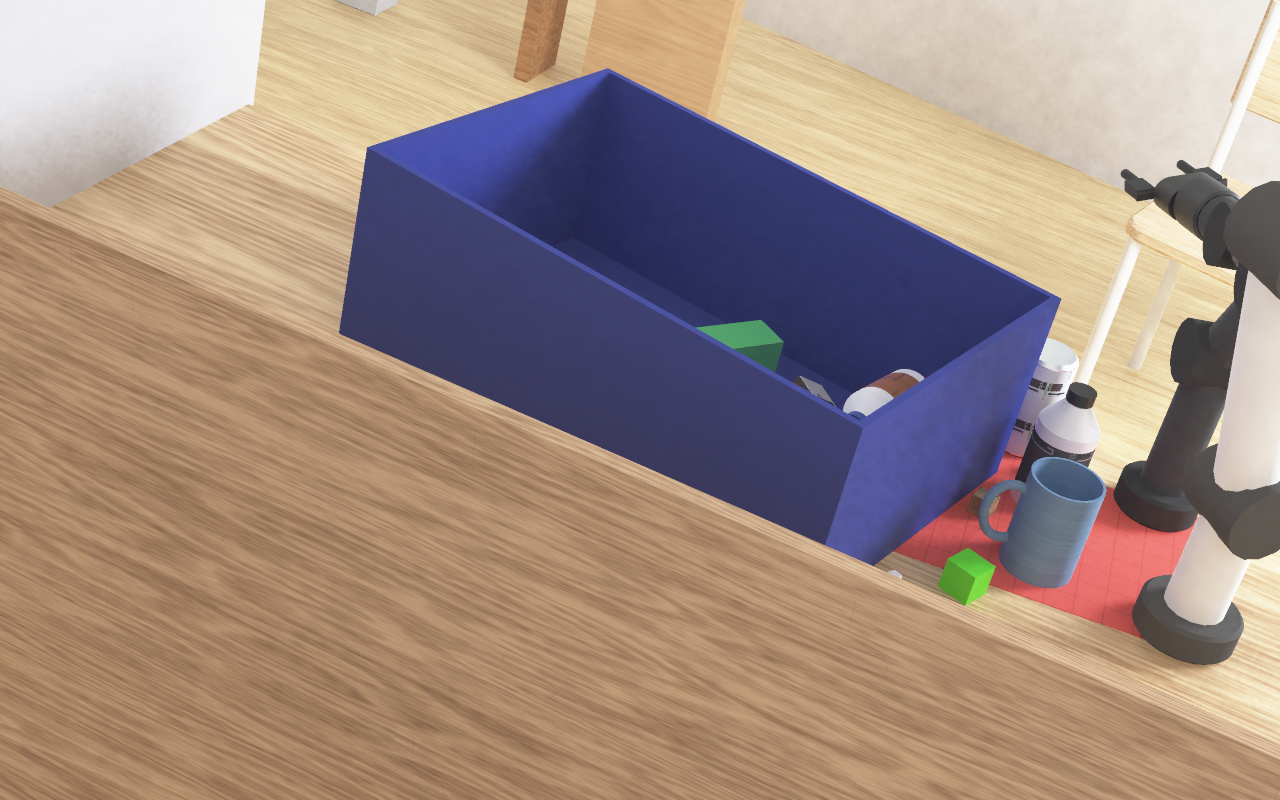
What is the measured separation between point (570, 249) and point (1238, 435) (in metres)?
0.862

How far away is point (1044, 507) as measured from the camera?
1.943 metres

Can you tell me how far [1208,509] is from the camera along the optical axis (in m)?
1.871

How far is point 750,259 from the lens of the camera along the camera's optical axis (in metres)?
2.245

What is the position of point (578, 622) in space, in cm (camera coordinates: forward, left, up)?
(169.1, 5.2, -18.9)

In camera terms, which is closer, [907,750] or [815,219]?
[907,750]

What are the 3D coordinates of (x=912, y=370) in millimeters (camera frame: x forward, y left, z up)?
(2112, -289, 31)

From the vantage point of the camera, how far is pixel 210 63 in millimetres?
2394

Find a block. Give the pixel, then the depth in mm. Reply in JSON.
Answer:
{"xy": [966, 576], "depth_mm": 1922}

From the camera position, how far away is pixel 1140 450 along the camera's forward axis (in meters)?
3.881

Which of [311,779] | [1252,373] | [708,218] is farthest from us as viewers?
[708,218]

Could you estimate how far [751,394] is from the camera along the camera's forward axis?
1802mm

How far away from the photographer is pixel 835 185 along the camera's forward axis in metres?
2.150

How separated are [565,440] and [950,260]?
62.9cm

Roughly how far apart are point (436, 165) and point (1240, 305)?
2.710 feet

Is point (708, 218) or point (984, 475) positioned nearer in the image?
point (984, 475)

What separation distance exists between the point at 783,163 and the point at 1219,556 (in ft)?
2.084

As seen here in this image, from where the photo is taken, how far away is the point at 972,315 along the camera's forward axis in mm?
2095
